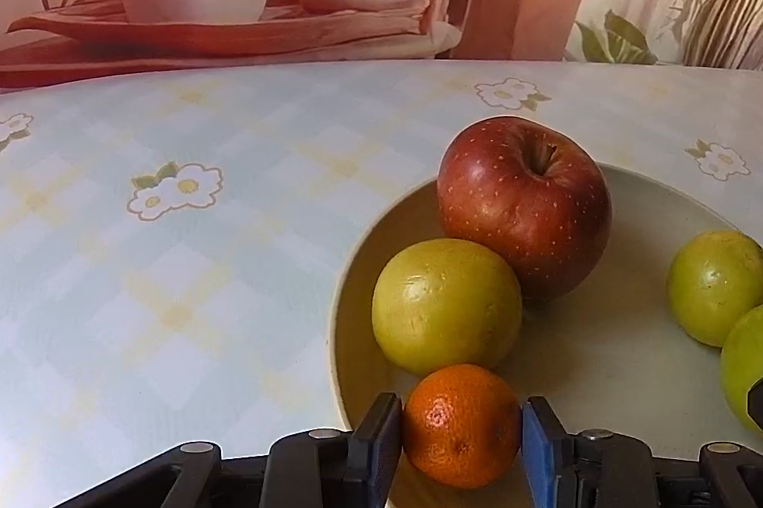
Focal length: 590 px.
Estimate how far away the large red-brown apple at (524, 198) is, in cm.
20.5
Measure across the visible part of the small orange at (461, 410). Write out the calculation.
Physical size ≈ 3.3 cm
Edges: (461, 364), (461, 488)
Size in the image = 488 − 364 = 124 px
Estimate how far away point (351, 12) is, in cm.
41.4
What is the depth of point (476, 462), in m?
0.14
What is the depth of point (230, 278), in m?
0.21
